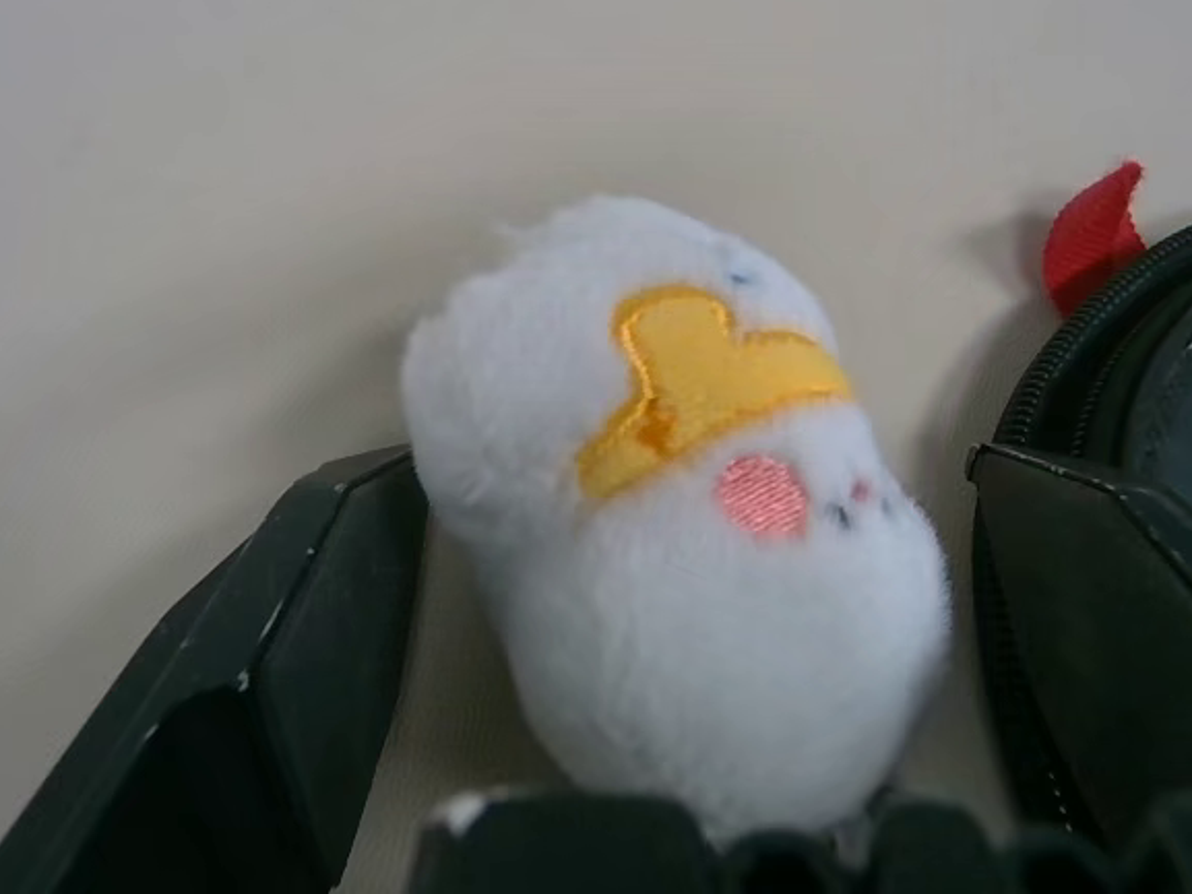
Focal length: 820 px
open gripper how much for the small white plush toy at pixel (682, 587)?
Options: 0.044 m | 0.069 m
0.044 m
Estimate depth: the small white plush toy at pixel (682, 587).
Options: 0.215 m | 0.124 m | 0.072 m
0.072 m
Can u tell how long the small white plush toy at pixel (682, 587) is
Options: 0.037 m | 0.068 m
0.068 m
